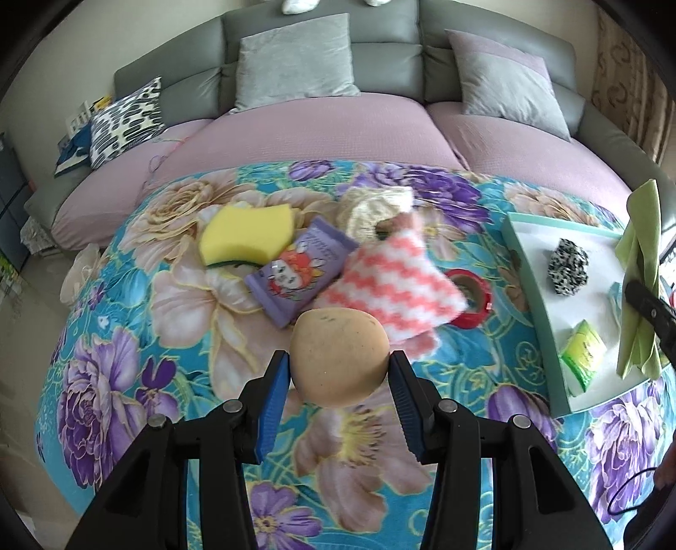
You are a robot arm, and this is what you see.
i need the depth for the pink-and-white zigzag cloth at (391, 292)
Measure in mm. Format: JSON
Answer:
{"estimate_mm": 168}
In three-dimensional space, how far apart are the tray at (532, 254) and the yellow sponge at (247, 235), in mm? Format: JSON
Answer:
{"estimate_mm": 325}
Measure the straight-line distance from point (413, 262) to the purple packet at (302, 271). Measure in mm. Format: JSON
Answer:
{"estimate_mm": 102}
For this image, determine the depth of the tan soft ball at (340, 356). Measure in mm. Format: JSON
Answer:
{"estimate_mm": 110}
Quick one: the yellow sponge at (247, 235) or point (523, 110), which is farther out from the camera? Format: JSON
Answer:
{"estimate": "point (523, 110)"}
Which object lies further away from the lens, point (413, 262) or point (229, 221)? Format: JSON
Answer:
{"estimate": "point (229, 221)"}
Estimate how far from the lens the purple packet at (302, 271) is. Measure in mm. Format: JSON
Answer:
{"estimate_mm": 228}
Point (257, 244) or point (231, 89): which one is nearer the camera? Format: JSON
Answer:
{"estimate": "point (257, 244)"}
